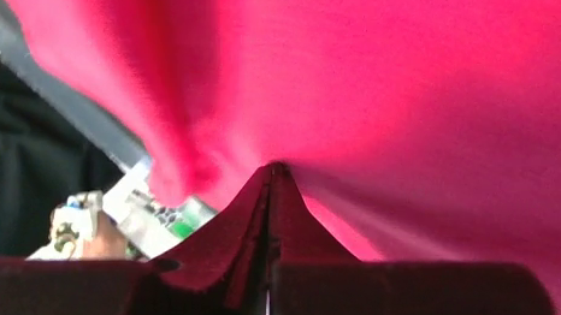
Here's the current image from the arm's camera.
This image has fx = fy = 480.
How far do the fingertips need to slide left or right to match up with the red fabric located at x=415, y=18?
3.2cm to the right.
